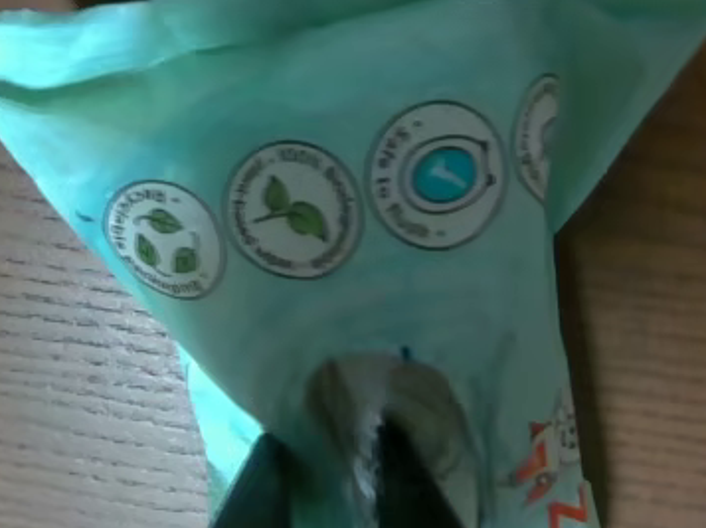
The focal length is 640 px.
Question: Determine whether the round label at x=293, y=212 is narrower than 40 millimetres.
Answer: Yes.

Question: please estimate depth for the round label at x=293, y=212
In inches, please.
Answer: 3.0 inches.

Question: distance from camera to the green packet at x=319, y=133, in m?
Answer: 0.075 metres.

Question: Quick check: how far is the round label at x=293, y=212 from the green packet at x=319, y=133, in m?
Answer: 0.010 metres.

